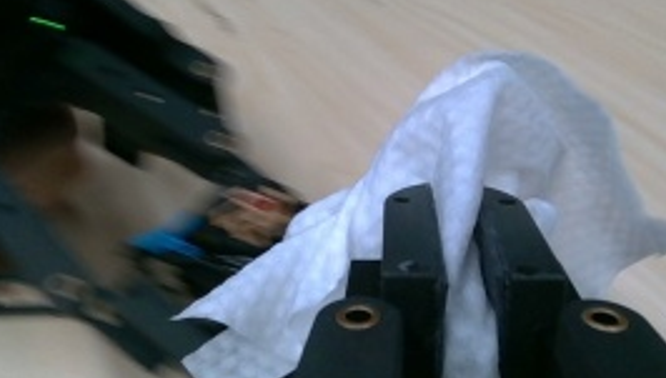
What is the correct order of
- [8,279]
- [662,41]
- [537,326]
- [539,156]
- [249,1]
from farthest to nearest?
[249,1]
[662,41]
[8,279]
[539,156]
[537,326]

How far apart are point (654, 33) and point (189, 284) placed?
26.4cm

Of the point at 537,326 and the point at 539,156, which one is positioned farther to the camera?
the point at 539,156

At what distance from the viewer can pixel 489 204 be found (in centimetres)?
9.3

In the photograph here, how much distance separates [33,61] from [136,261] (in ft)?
0.19

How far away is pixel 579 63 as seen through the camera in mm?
260

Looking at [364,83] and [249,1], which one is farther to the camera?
[249,1]

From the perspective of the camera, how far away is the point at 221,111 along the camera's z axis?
0.17 meters

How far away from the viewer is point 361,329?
0.07 m

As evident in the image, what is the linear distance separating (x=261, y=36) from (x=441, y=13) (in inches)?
4.00

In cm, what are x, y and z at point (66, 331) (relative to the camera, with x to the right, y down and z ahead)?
(-8.9, 4.8, 19.4)

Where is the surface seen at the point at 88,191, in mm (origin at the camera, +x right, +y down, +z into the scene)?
(-101, 1, 239)

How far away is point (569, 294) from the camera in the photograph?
70 millimetres

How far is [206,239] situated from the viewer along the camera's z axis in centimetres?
14.3

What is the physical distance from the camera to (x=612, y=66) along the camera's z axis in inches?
10.06

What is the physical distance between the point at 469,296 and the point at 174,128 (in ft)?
0.32

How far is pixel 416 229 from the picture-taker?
0.08m

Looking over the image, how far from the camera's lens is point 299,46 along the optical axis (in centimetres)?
29.6

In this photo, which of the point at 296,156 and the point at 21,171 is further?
the point at 296,156

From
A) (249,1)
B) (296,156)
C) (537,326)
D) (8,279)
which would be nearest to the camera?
(537,326)

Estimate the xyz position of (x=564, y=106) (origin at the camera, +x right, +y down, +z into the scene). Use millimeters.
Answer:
(47, -17, 105)

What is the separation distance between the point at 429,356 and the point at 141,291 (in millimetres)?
83
